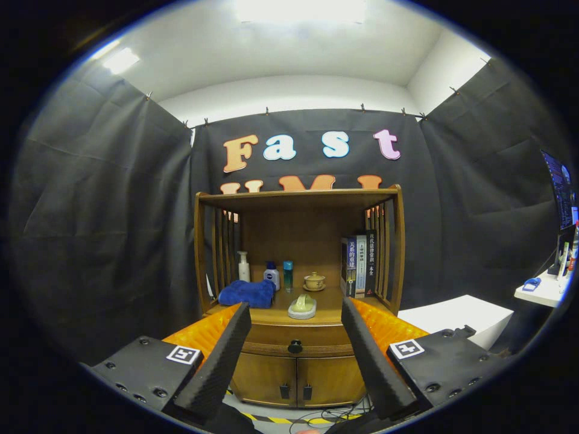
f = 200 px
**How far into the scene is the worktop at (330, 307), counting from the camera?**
563 mm

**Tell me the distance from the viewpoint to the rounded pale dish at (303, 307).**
495 mm

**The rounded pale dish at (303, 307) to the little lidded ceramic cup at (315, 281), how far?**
251 mm

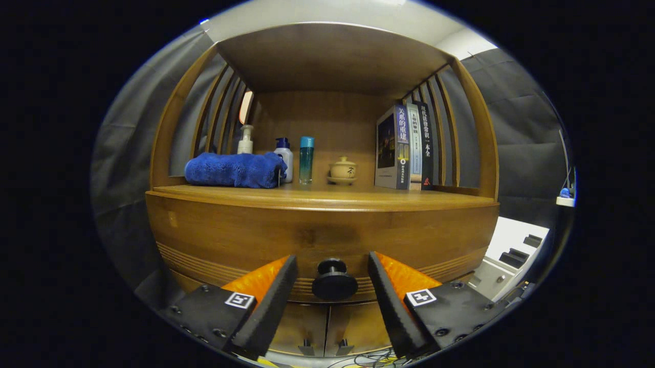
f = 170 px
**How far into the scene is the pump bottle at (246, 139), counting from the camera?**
427 mm

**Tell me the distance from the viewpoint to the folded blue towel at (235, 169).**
225 mm

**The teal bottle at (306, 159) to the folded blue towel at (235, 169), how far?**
251 mm

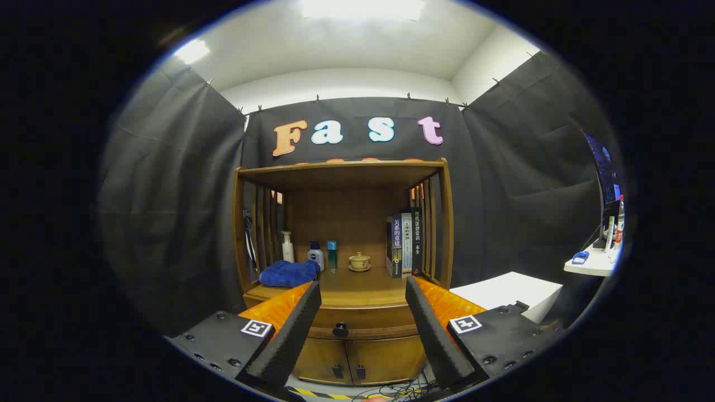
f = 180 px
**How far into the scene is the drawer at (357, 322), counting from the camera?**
380 mm

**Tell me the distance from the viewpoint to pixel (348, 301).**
422 mm

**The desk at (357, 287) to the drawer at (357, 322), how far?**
148 mm

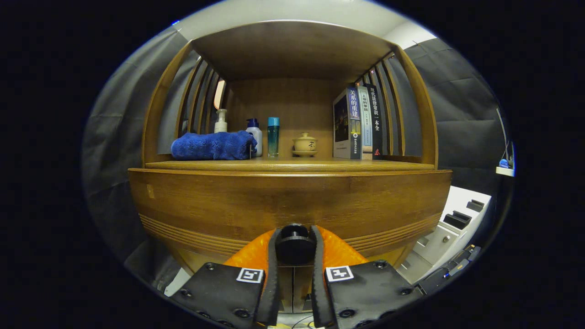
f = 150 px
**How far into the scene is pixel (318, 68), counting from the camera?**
432 mm

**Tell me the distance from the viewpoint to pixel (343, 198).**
177 mm

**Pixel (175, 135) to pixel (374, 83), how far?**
603 mm

